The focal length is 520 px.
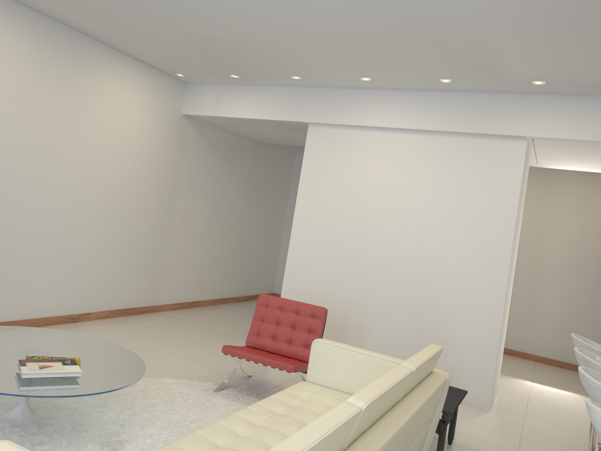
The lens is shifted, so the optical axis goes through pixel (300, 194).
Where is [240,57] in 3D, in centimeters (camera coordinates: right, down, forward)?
(-64, -147, 557)

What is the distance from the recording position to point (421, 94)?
18.8 feet

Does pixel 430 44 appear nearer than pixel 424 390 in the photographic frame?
No

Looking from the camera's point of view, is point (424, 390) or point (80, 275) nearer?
point (424, 390)

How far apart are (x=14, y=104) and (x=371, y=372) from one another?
163 inches

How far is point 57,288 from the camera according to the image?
5.73 m

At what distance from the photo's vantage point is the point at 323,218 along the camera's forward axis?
20.2ft

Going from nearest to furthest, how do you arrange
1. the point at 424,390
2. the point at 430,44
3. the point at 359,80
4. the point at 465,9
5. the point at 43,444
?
the point at 424,390 → the point at 43,444 → the point at 465,9 → the point at 430,44 → the point at 359,80

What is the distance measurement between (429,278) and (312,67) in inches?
101

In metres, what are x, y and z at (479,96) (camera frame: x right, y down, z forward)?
(1.87, -1.03, 5.44)

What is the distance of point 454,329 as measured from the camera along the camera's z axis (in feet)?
17.6

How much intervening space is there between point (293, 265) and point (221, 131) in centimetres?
280

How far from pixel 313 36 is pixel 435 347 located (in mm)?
2819

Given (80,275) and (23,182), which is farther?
(80,275)

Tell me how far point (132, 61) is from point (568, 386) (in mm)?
6888

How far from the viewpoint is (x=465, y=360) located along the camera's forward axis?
529 cm

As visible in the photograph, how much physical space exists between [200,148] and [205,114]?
783 mm

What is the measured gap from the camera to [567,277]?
8003 mm

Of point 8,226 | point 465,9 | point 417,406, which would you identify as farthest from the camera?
point 8,226

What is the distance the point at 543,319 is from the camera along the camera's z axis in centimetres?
808

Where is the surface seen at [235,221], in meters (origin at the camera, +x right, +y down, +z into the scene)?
(-1.09, 0.44, 8.68)

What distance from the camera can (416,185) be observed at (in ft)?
18.7

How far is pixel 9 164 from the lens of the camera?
5063 millimetres
